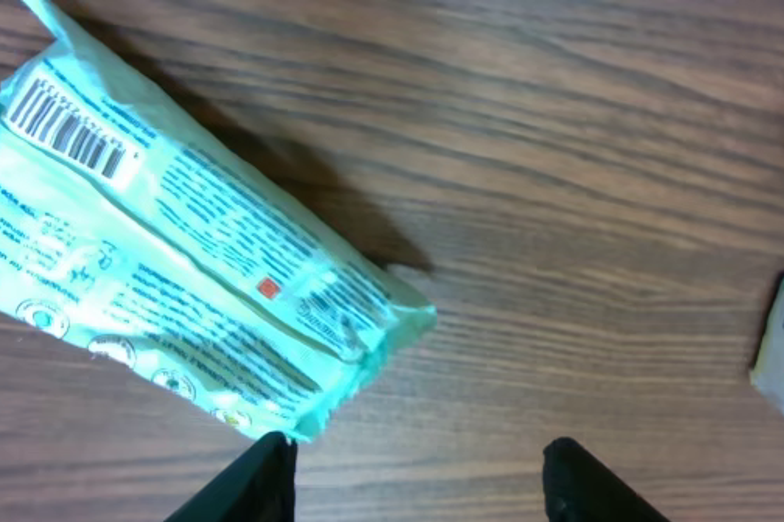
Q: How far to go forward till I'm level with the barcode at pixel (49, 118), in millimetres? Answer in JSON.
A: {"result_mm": 42}
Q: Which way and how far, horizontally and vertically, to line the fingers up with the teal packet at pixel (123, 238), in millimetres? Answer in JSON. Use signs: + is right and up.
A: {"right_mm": -78, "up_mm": 28}
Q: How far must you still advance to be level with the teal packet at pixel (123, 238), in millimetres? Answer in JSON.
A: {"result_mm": 47}
